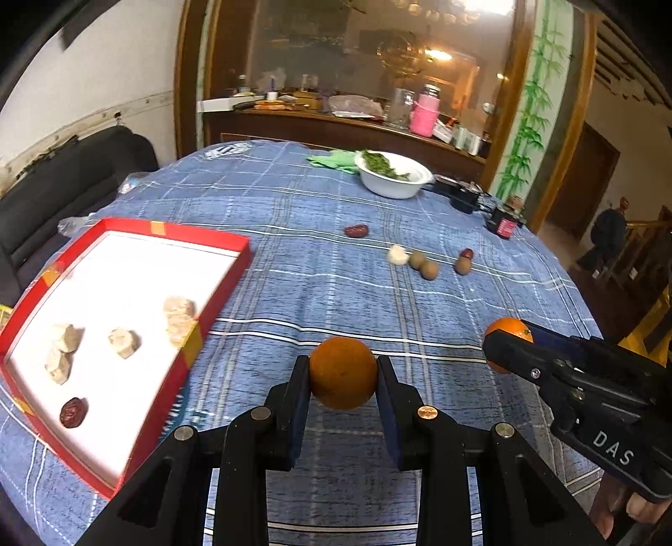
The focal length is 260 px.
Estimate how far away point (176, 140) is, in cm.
100.6
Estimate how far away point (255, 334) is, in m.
0.20
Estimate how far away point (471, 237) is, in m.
0.35
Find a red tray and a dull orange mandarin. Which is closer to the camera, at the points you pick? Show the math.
Red tray: at (120, 262), depth ≈ 22.8 cm
Dull orange mandarin: at (344, 368), depth ≈ 10.6 cm
Compare the depths: 10.6 < 22.8
Closer to the camera: dull orange mandarin
